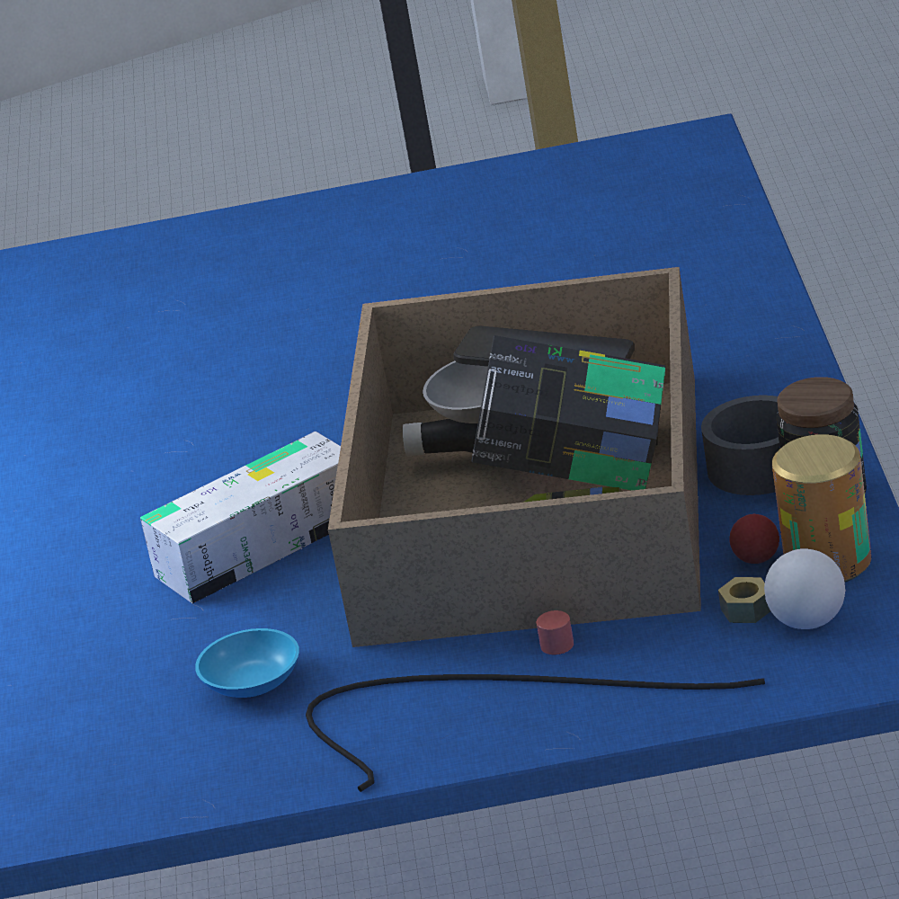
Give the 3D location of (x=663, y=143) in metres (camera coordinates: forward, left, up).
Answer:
(3.587, -0.233, 0.333)

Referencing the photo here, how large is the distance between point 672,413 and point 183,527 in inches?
17.53

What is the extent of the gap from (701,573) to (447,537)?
0.234m

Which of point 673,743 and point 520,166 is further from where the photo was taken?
point 520,166

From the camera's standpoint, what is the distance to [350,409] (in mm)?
2941

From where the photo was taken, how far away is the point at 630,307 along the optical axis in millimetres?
3089

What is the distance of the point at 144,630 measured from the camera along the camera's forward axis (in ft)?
9.532

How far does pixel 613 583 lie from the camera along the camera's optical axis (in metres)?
2.783

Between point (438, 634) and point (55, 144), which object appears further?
point (55, 144)

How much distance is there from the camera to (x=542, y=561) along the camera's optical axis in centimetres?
277.5

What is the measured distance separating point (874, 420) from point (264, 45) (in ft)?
6.364

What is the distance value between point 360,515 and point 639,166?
80.3cm

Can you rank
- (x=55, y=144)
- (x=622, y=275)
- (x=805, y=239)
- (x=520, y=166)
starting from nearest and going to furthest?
1. (x=622, y=275)
2. (x=520, y=166)
3. (x=805, y=239)
4. (x=55, y=144)

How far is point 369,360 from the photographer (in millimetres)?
3044

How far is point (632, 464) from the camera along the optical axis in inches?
112.88

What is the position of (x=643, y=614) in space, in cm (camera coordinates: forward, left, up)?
(279.7, -16.4, -14.0)

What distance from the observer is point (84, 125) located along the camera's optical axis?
6.033 m
